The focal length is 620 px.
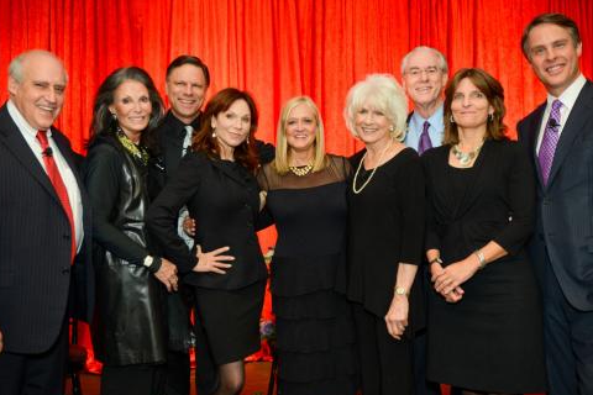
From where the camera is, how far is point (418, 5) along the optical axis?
6.64 m

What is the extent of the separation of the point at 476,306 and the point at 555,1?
537cm

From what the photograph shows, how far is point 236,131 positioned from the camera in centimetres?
293

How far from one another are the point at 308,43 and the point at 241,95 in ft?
12.3

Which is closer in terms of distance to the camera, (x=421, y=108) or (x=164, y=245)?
(x=164, y=245)

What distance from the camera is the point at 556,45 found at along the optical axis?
271cm

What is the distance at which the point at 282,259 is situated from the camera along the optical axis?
2.82 metres

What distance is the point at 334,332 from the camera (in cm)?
275

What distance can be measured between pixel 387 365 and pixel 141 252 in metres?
1.15

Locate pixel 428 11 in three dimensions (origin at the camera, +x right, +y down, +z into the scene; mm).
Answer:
(1413, -1996, 6657)

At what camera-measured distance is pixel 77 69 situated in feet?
19.9

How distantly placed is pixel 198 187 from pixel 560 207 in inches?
62.1

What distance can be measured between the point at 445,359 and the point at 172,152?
5.71ft

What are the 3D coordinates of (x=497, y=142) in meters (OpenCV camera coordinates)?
(0.85, -0.23, 2.60)

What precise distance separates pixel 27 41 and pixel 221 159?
4.01 meters

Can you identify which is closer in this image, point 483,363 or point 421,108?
point 483,363

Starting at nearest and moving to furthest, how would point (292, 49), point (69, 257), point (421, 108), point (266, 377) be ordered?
1. point (69, 257)
2. point (421, 108)
3. point (266, 377)
4. point (292, 49)

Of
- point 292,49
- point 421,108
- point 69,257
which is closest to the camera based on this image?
point 69,257

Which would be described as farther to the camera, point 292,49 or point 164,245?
point 292,49

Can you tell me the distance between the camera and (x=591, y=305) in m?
2.50

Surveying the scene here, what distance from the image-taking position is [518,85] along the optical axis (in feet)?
22.3

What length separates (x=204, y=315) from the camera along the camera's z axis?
111 inches

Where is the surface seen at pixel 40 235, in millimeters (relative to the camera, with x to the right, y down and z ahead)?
(-964, 142, 2328)
